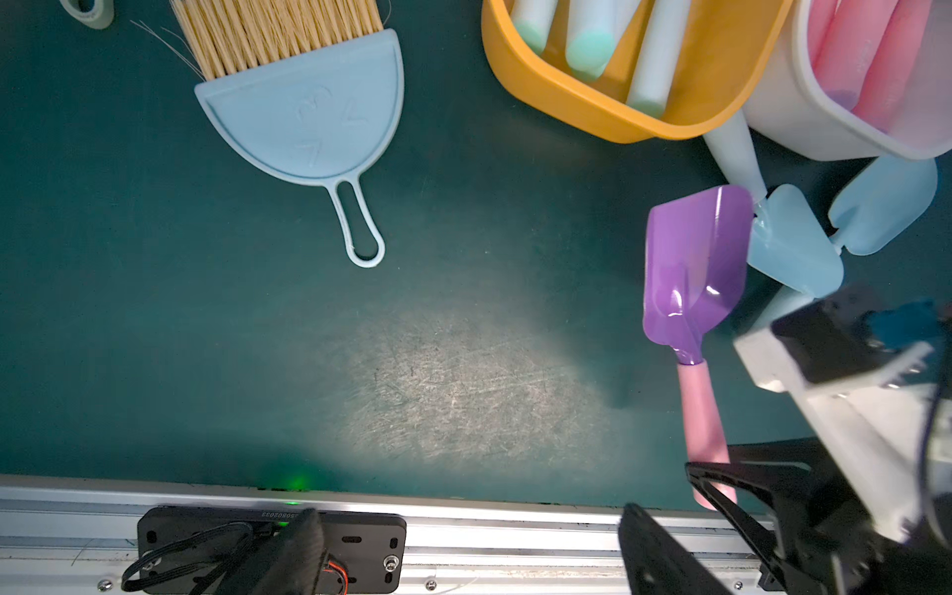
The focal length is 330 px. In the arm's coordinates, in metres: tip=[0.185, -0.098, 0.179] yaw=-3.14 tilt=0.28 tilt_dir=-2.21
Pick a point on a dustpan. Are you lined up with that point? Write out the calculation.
Dustpan: at (308, 117)
Spot straight below the gripper: (433, 326)
Gap right in the picture ≈ -0.075 m
Gap up in the picture ≈ 0.133 m
Picture right, in the arm's axes = (cos(yaw), sin(yaw)) = (cos(-3.14), sin(-3.14)) = (-1.000, -0.002)
Picture up, in the arm's axes = (-sin(yaw), cos(yaw)) = (0.002, -1.000)
Move = gap right × picture right + gap up × picture up = -0.075 × (-1.000, -0.002) + 0.133 × (0.002, -1.000) = (0.075, -0.133) m
New position = tip + move = (0.185, -0.098) + (0.075, -0.133) = (0.260, -0.231) m
Distance to move = √(0.075² + (-0.133)²) = 0.153 m
Lined up (within 0.02 m)? 0.153 ≥ 0.02, so no
